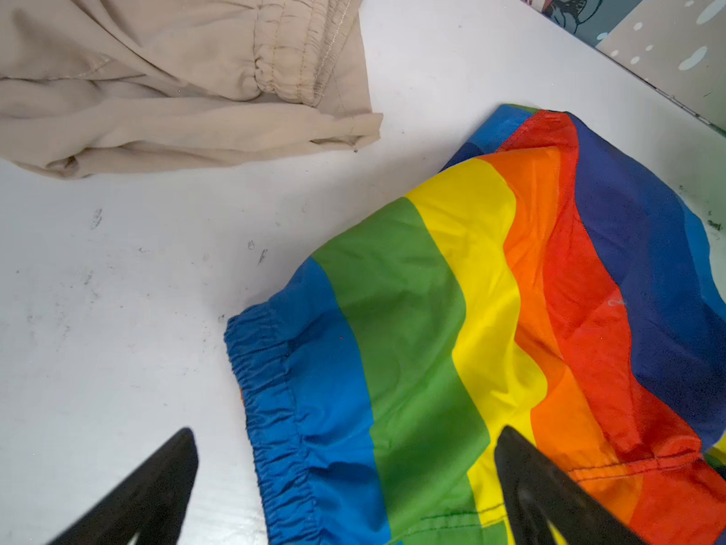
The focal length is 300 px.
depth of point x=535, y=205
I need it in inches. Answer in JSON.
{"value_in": 10}
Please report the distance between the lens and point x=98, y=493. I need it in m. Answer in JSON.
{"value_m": 0.15}
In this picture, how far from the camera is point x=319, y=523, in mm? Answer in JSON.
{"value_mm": 146}
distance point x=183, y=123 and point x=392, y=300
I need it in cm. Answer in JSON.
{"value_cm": 15}
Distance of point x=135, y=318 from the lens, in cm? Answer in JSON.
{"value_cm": 17}
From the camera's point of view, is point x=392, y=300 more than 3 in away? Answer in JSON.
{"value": true}
